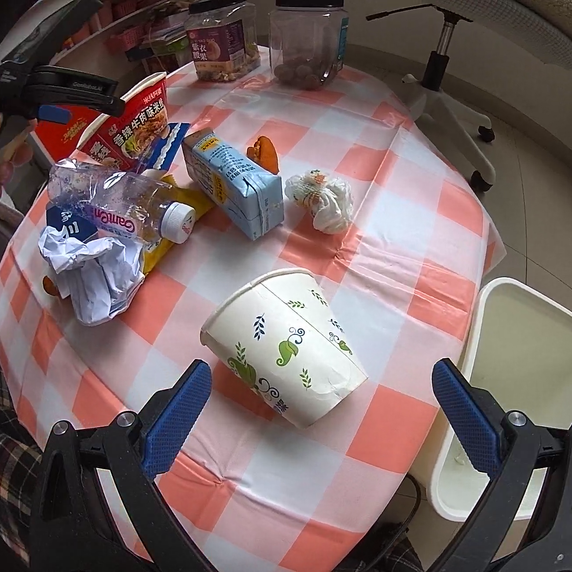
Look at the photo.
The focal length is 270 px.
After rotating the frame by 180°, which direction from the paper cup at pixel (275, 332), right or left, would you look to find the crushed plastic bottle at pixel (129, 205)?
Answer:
Right
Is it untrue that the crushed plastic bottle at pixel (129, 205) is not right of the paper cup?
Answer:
No
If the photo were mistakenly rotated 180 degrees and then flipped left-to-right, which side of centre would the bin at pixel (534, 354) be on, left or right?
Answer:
Right
